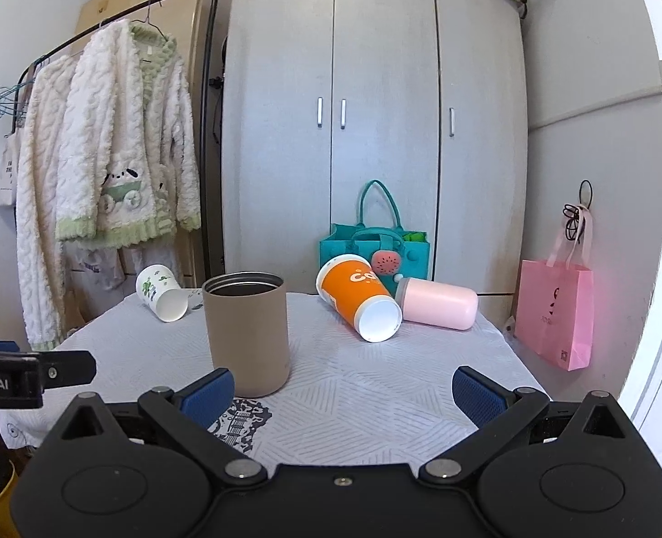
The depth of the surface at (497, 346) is 39.4 centimeters.
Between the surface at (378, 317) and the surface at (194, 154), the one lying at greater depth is the surface at (194, 154).
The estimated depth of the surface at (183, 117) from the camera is 89.5 centimeters.
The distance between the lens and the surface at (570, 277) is 69.5 centimeters.
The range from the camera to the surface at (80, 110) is 55.1 centimeters.
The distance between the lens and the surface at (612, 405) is 6.2 centimeters.
